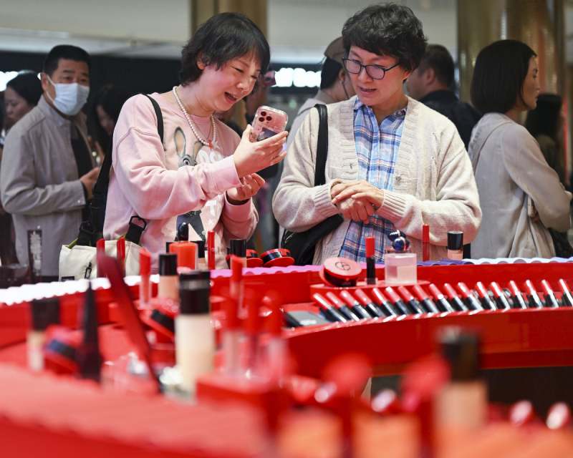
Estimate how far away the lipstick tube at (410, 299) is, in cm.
479.6
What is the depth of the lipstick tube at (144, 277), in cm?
420.7
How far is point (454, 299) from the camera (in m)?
4.873
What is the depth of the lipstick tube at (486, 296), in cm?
490.9
